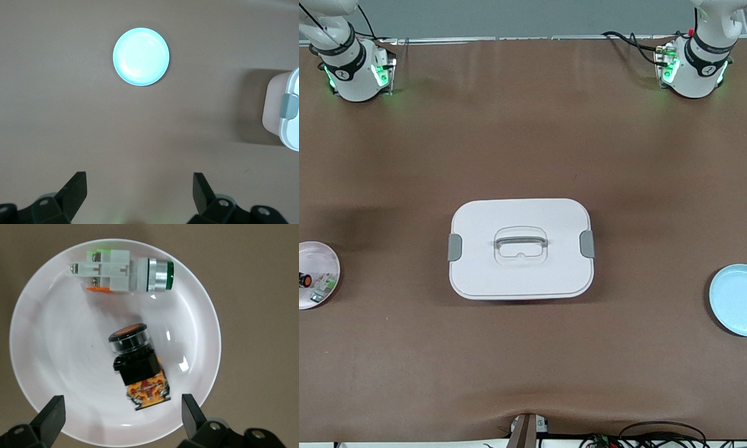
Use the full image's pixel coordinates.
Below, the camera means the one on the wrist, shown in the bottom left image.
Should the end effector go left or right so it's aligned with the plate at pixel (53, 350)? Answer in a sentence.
Relative to the end effector, the plate at pixel (53, 350) falls on the left.

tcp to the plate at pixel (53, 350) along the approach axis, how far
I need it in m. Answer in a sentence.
Moving straight along its axis, the tool tip reaches the level of the plate at pixel (53, 350) after 0.032 metres.

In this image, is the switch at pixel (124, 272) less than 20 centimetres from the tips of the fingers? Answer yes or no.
yes

